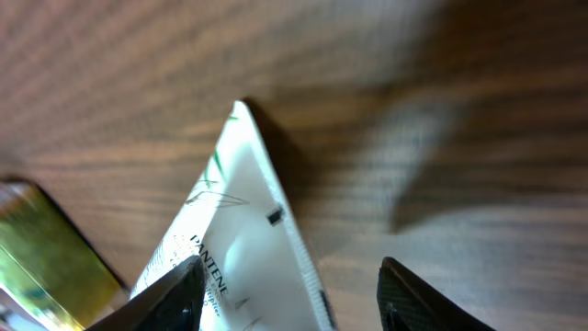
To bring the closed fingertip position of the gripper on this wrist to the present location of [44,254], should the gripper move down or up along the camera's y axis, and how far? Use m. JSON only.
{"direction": "down", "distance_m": 0.026}

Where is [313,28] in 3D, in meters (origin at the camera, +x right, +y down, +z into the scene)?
(0.005, -0.033, 0.073)

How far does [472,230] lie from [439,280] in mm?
29

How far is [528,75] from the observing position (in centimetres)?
6.2

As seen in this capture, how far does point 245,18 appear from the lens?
0.078 meters

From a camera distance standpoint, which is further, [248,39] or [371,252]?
[371,252]

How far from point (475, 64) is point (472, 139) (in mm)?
19

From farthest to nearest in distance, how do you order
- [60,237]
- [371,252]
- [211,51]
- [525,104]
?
[60,237] → [371,252] → [211,51] → [525,104]

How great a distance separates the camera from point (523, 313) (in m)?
0.102

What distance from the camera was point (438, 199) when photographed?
88 mm

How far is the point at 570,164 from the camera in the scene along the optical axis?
6.9cm

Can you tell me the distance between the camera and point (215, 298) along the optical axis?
0.101m

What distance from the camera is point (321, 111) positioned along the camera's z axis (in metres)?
0.086

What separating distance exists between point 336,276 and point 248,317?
45mm

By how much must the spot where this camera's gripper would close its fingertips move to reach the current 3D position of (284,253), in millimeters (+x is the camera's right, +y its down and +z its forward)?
(-2, -5, 5)

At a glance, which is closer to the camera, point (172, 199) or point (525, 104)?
point (525, 104)

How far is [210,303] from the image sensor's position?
101 mm

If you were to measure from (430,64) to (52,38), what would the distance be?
130 mm

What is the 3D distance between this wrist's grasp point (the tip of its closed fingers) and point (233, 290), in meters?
0.022

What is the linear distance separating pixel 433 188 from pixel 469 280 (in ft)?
0.139

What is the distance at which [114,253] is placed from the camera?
8.62 inches

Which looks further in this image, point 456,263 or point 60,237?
point 60,237

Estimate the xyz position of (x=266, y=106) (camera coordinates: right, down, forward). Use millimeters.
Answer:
(-7, -18, 91)

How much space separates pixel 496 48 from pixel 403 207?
0.166ft

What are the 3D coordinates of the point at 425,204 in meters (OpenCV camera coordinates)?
(0.041, 0.012, 0.091)

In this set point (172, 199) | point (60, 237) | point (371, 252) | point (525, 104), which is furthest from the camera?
point (60, 237)

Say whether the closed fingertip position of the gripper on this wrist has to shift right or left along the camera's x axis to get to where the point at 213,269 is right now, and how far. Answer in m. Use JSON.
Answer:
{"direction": "left", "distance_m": 0.026}
